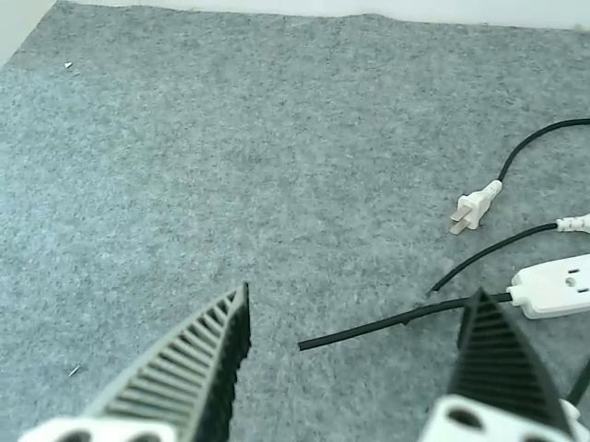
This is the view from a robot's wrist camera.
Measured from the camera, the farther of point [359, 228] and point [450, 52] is point [450, 52].
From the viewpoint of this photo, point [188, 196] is 13.0 in away.
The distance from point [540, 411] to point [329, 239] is 8.7 in.
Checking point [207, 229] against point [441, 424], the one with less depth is point [441, 424].
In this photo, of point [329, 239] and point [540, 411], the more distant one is point [329, 239].
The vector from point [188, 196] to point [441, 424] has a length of 11.3 in.
